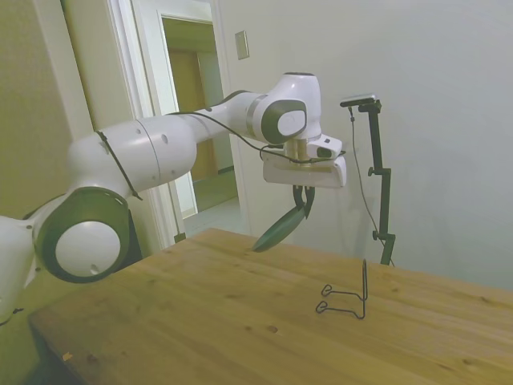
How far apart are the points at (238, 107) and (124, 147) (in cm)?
27.5
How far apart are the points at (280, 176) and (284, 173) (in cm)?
1.1
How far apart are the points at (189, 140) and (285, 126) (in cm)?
19.8
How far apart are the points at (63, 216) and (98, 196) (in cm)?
4.6
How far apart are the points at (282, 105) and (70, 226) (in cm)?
39.8
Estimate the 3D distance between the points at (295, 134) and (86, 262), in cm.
41.8
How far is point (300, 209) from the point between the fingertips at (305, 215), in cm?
2.6
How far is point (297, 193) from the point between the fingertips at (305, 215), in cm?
7.0
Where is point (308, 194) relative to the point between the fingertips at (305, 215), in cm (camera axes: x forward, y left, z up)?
-4.5, 0.1, 5.4
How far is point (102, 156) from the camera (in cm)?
42.1
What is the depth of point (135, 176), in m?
0.448
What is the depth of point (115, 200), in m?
0.413
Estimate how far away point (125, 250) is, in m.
0.405
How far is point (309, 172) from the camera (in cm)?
72.4
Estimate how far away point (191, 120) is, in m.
0.582
